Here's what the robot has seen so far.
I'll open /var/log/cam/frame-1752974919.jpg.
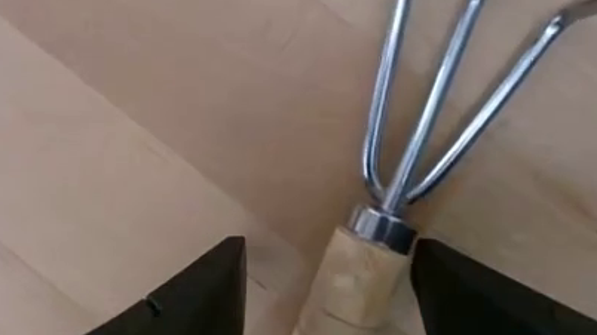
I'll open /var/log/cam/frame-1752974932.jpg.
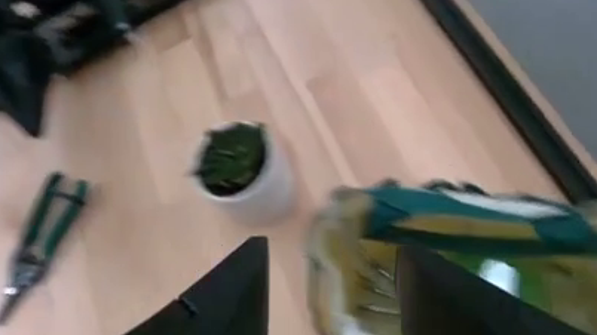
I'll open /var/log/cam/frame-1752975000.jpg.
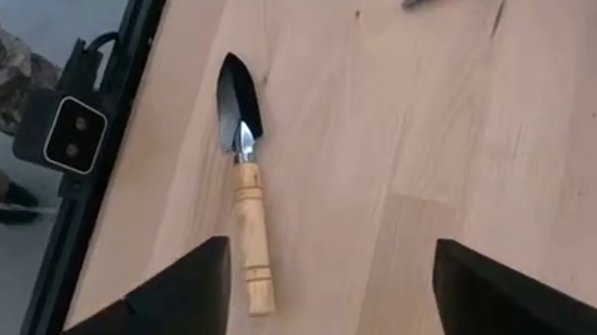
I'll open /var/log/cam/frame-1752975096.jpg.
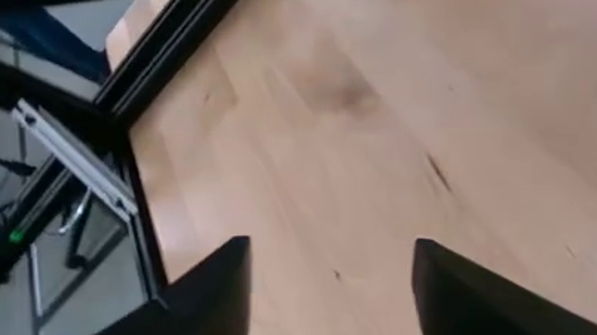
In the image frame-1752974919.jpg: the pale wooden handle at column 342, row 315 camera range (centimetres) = 10
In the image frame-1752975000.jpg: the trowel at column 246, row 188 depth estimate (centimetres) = 29
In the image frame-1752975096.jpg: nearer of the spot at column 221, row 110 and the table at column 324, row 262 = table at column 324, row 262
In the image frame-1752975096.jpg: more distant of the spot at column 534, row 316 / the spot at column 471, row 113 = spot at column 471, row 113
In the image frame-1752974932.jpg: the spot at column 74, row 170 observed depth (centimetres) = 53
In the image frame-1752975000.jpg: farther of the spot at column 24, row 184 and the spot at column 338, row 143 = spot at column 24, row 184
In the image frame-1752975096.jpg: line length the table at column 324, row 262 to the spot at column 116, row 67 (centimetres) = 36
